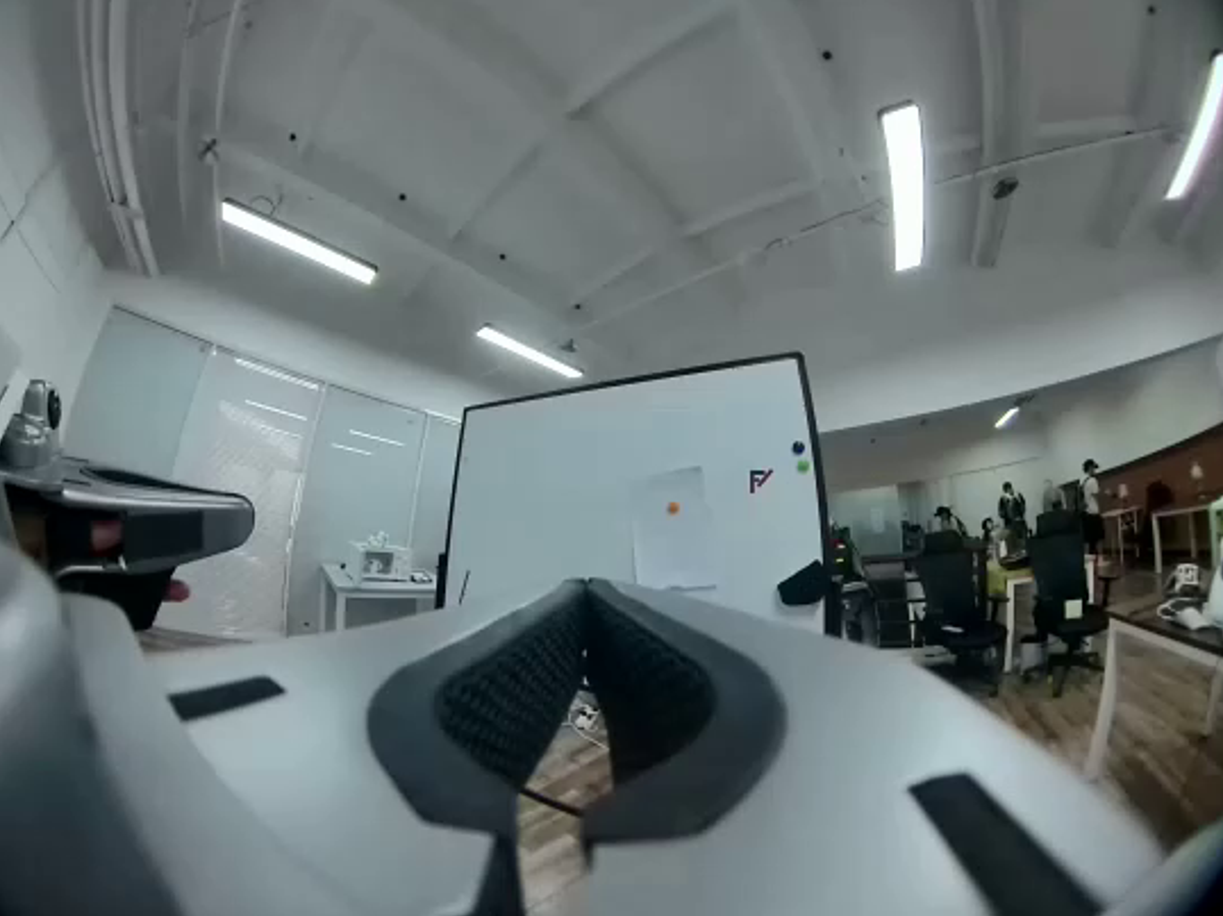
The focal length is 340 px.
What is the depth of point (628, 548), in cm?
91.7
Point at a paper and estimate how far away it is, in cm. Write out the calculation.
Pixel: (674, 530)
Endpoints: (634, 536), (713, 527)
Size in pixels = sqrt((713 - 634)^2 + (536 - 527)^2) = 80 px
Real size ≈ 21.5 cm
Distance = focal length * real size / size in pixels = 340 * 21.5 / 80 = 91.4 cm
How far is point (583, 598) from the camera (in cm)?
10.1
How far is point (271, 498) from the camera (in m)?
2.484
